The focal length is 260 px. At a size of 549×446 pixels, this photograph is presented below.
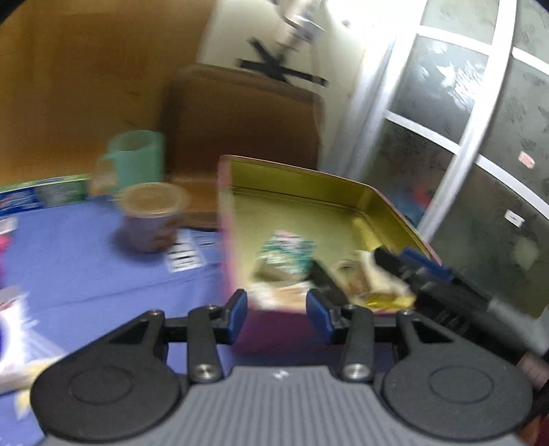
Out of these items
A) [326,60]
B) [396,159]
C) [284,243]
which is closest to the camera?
[284,243]

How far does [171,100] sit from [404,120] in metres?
0.528

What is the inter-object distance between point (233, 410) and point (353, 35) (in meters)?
0.712

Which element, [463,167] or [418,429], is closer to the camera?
[418,429]

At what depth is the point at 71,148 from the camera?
311 mm

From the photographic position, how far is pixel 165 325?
0.087m

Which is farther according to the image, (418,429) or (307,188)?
(307,188)

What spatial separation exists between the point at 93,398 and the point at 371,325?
3.54 inches

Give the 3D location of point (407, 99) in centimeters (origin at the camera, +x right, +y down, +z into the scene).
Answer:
(32.2, -34.4, 52.0)

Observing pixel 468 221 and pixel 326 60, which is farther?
pixel 326 60

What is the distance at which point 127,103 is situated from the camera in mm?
334

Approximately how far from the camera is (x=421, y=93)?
1.597ft

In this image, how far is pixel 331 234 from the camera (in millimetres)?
427

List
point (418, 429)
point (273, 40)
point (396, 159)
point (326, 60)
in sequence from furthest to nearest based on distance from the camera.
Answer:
point (396, 159)
point (326, 60)
point (273, 40)
point (418, 429)

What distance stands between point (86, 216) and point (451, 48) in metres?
0.815

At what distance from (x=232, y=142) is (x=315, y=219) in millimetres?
212

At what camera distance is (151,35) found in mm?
278

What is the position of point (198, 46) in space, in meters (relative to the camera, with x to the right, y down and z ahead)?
(-0.141, -0.327, 0.336)

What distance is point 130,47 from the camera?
0.271 meters

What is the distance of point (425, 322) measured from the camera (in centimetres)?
7.8

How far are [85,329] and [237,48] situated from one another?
0.491m

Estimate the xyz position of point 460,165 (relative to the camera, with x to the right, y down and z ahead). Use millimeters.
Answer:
(370, -143, 413)

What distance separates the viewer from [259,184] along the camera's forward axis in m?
0.447
